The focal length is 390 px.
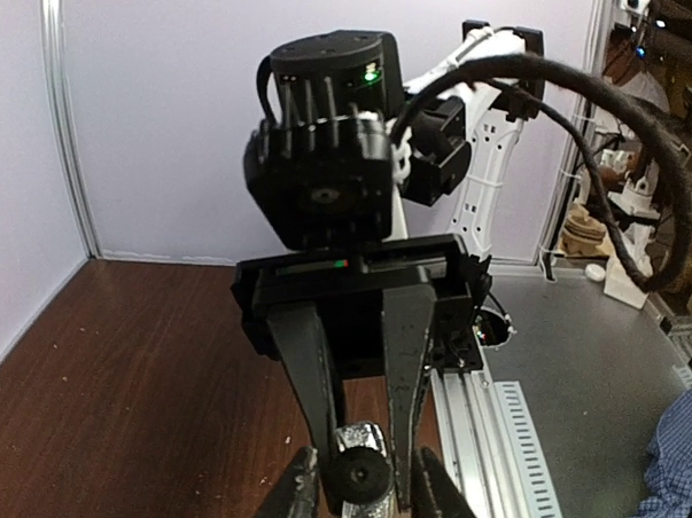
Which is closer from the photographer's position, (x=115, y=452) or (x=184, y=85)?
(x=115, y=452)

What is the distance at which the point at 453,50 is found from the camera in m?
0.557

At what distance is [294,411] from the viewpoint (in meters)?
0.458

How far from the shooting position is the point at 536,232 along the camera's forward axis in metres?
0.733

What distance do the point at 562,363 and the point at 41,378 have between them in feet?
2.660

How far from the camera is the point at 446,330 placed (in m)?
0.174

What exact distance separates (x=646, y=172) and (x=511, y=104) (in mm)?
996

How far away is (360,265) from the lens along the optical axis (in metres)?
0.153

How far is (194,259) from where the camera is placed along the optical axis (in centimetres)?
75.3

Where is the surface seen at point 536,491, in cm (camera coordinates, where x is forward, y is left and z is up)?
(35.0, -21.6, -26.6)

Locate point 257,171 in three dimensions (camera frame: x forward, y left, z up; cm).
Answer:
(8.5, 2.0, 2.0)

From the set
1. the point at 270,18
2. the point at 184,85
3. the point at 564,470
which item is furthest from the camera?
the point at 184,85

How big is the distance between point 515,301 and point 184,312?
1.916ft

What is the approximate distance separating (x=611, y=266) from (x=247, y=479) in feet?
2.494

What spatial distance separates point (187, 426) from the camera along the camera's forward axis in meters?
0.425

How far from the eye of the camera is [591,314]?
621 millimetres

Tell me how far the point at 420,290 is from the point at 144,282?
0.684m

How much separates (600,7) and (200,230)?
87.5cm

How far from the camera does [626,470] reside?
350mm

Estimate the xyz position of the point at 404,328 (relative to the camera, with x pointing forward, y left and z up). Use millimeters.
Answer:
(134, -21, -24)

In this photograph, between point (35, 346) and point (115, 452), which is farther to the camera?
point (35, 346)

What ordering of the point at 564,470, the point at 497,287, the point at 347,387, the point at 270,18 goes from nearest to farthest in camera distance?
the point at 564,470
the point at 347,387
the point at 270,18
the point at 497,287
